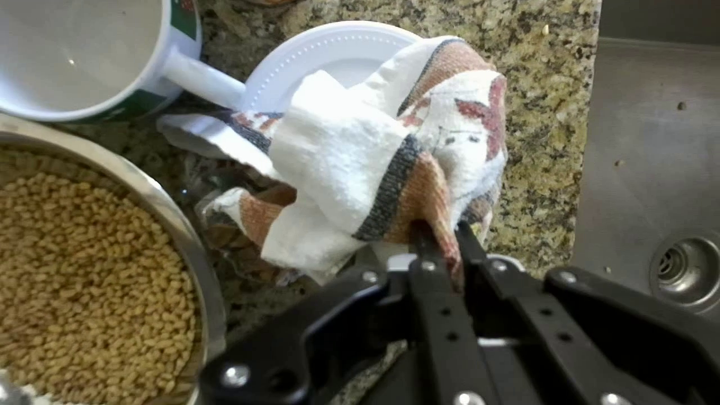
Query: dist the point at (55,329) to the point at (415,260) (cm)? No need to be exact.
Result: 29cm
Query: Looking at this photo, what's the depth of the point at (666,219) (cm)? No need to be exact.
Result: 52cm
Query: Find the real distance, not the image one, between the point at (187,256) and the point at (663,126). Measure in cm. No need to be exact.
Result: 54cm
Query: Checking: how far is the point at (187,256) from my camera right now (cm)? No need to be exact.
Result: 23cm
